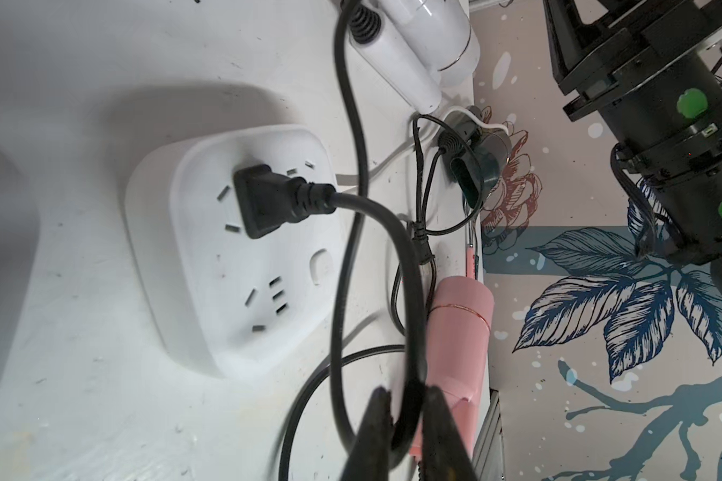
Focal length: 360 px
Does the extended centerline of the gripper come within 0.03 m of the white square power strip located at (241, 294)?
no

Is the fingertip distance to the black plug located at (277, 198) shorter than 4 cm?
no

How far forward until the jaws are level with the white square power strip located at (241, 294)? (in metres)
0.051 m

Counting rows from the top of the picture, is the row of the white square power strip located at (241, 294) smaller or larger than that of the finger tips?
smaller

